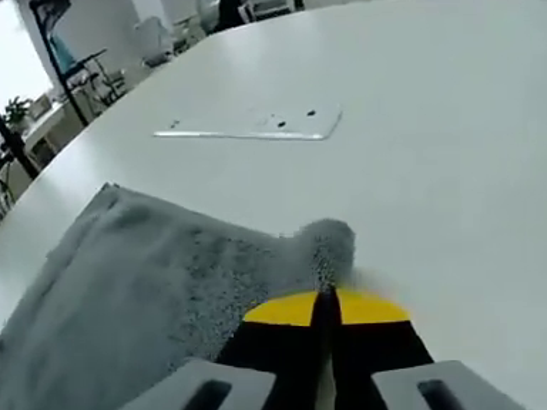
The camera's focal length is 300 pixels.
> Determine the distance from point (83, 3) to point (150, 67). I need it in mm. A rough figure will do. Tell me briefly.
Approximately 2225 mm.
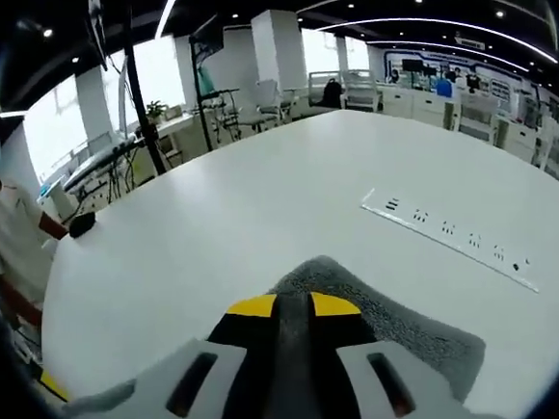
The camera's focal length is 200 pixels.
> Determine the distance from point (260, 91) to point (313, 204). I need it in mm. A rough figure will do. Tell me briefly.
Approximately 3314 mm.
